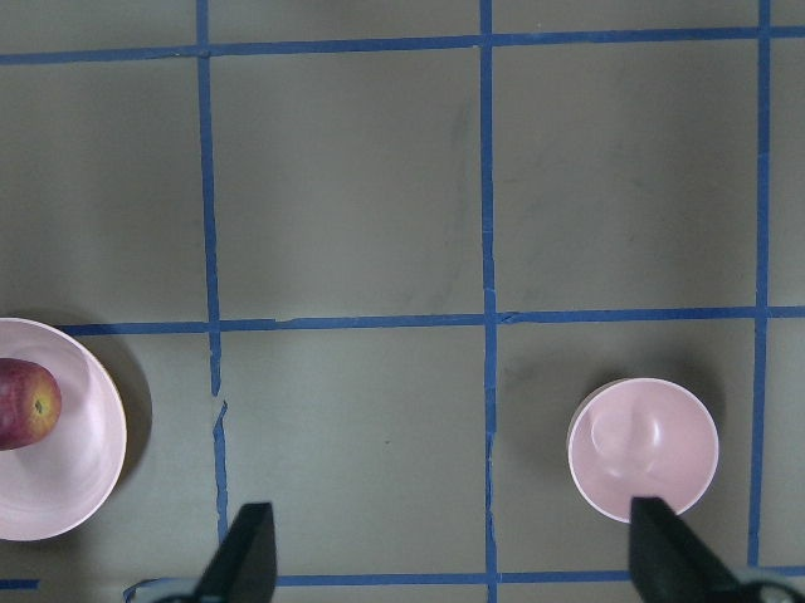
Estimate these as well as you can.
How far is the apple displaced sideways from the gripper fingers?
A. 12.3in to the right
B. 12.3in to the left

B

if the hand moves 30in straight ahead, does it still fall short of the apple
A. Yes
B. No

B

